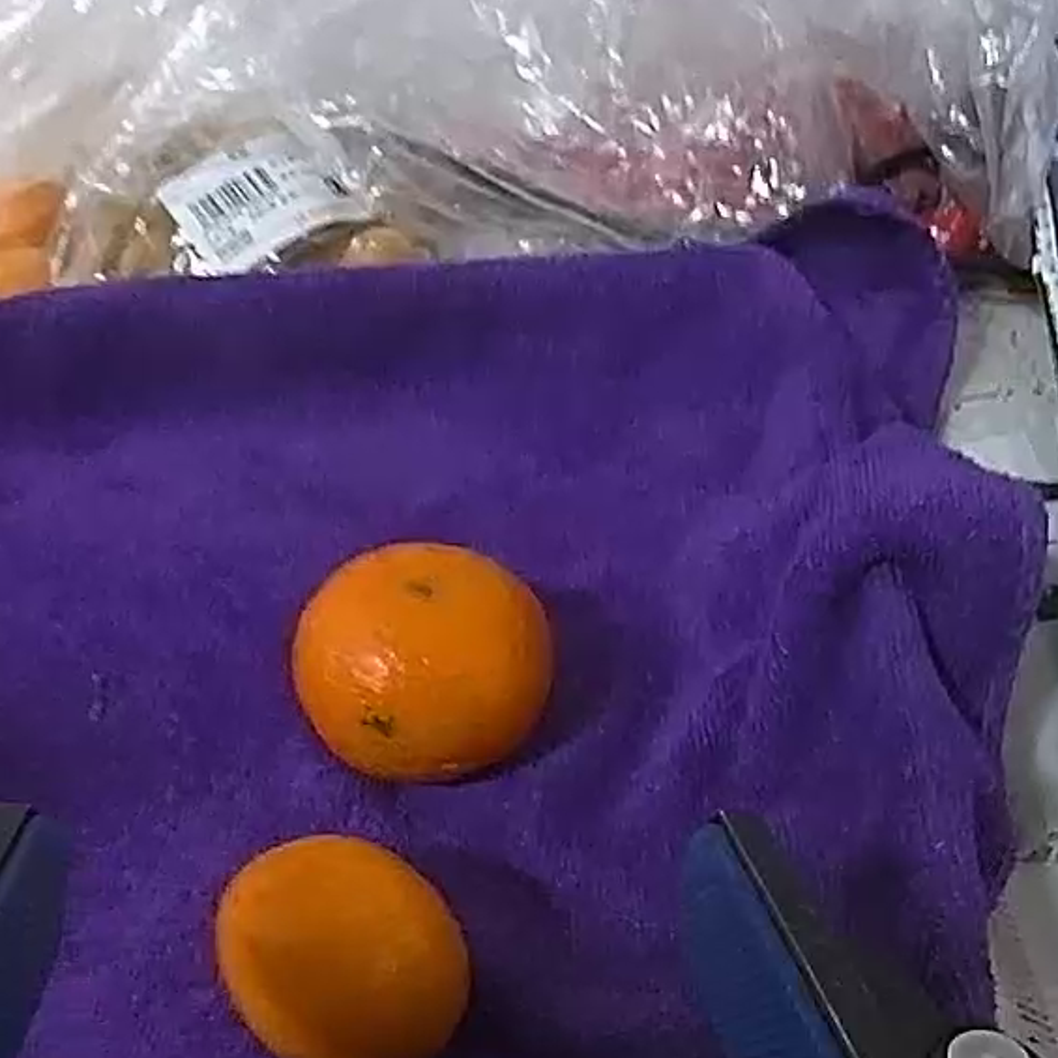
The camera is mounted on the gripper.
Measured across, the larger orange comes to 4.2 cm.
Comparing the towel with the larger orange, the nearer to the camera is the larger orange.
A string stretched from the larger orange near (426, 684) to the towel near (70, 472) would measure 13.5 cm.
